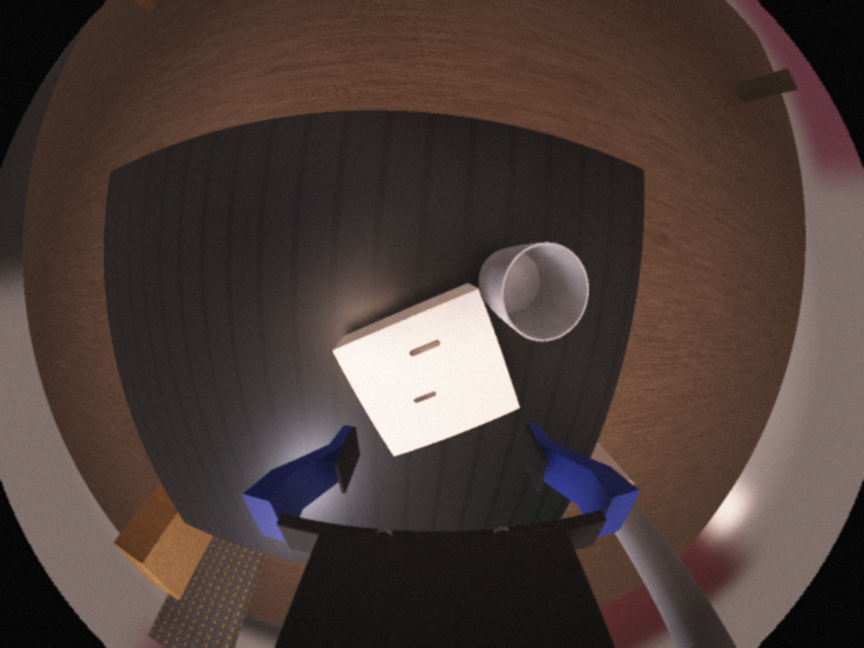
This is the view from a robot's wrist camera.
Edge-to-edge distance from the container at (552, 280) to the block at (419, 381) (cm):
0.5 cm
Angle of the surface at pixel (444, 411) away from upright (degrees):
90 degrees
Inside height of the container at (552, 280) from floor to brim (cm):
7.9 cm
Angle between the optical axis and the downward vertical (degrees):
14 degrees
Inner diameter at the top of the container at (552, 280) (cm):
6.7 cm
